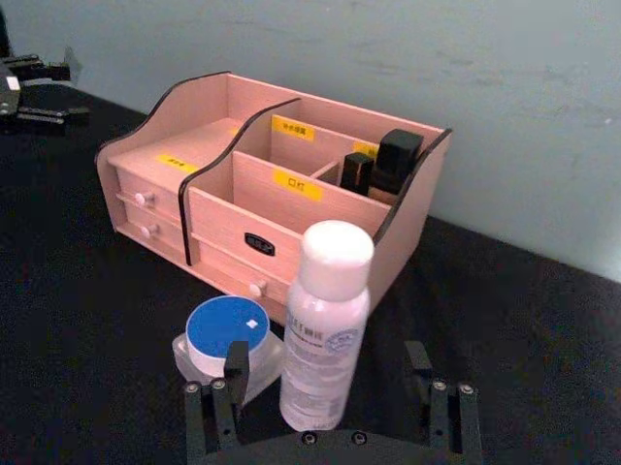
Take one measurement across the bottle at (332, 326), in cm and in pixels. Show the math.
Actual size ≈ 4.2 cm
Endpoints: (285, 323), (364, 329)
Apparent size = √((364 − 285)² + (329 − 323)²) = 79 px
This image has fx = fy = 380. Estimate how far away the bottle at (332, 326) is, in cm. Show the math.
Distance from the camera = focal length × actual size ÷ apparent size = 380 × 4.2 ÷ 79 = 20.2 cm
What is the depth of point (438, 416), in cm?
12.3
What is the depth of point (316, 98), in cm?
40.9
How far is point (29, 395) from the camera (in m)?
0.258
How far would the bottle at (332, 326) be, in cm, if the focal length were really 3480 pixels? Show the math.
Distance from the camera = focal length × actual size ÷ apparent size = 3480 × 4.2 ÷ 79 = 185.0 cm
